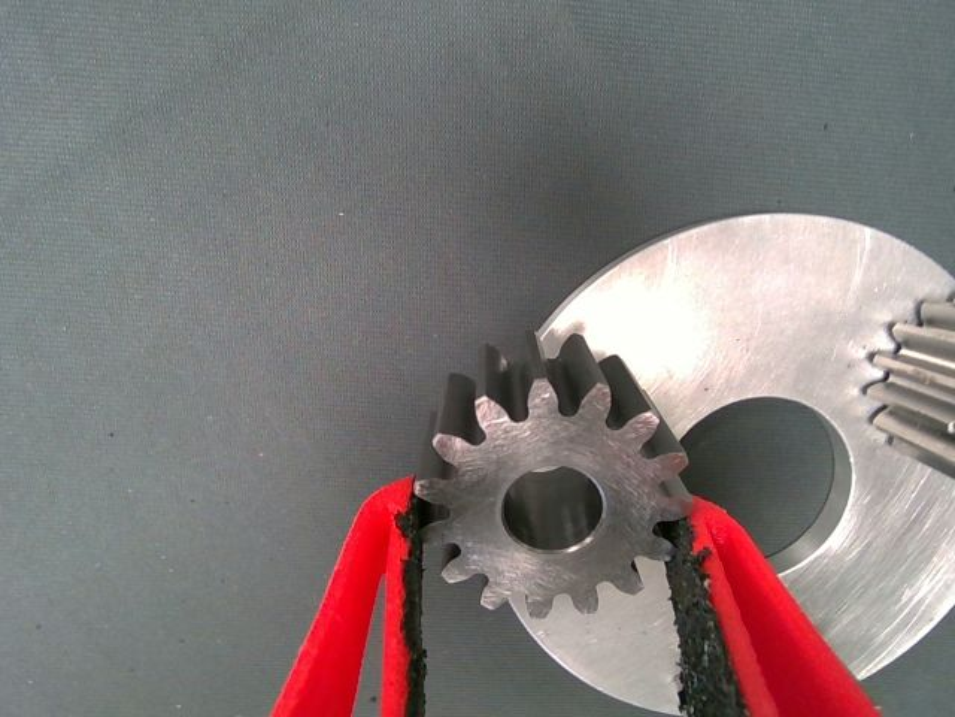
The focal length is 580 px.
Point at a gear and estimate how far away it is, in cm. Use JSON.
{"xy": [572, 529], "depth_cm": 9.2}
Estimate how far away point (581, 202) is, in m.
0.128
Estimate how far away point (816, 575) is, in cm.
14.1
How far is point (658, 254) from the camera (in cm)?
12.1
